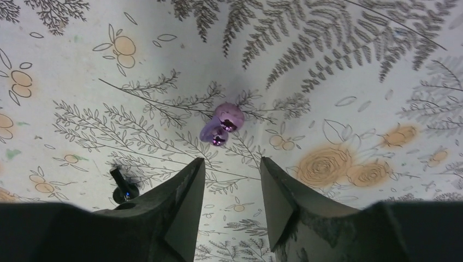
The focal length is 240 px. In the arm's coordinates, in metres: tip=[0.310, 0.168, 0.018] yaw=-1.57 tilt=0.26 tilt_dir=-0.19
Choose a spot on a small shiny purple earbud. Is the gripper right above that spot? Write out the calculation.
Small shiny purple earbud: at (213, 135)
Going straight down, the gripper lands at: (231, 147)
Error right in the image ≈ -0.011 m
Error up in the image ≈ 0.018 m
Image right, in the arm's axes = (cos(yaw), sin(yaw)) = (cos(-1.57), sin(-1.57)) = (0.001, -1.000)
Image up, in the arm's axes = (-sin(yaw), cos(yaw)) = (1.000, 0.001)
Move = error right × image right + error up × image up = -0.011 × (0.001, -1.000) + 0.018 × (1.000, 0.001) = (0.018, 0.011) m
New position = tip + move = (0.310, 0.168) + (0.018, 0.011) = (0.328, 0.179) m
Length of the move = √(0.018² + 0.011²) = 0.021 m
Lined up (within 0.02 m)? 0.021 ≥ 0.02, so no
